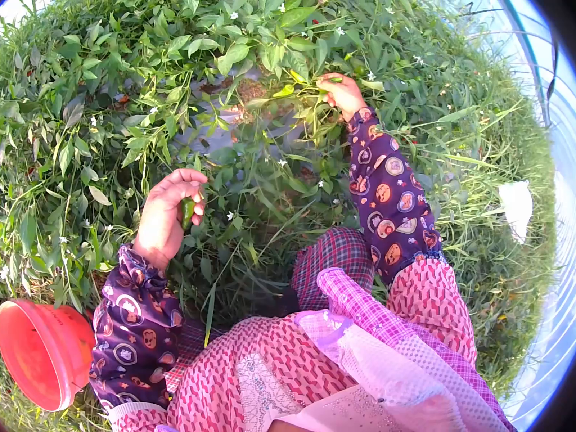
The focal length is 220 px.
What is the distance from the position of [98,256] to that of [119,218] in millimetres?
102

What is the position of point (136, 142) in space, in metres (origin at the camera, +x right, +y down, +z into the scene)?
(-0.284, -0.142, 0.331)

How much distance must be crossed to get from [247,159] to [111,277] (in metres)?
0.352

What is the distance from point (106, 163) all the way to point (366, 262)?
0.570m

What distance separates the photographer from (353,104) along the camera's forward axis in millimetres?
374

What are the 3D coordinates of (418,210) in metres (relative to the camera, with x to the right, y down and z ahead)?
(0.207, -0.009, 0.304)

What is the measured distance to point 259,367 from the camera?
0.221 meters

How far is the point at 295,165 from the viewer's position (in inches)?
24.69

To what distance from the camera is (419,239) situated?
0.856ft

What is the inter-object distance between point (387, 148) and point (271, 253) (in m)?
0.422

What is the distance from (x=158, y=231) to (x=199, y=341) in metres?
0.255

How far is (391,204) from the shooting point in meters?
0.331

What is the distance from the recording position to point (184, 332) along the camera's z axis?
34.4 cm

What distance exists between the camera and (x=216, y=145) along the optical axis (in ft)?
1.820

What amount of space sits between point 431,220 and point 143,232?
0.413 meters

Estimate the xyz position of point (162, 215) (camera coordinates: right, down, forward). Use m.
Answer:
(-0.151, 0.000, 0.237)

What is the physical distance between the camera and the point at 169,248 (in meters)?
0.263

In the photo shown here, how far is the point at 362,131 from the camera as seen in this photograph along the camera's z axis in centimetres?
35.8
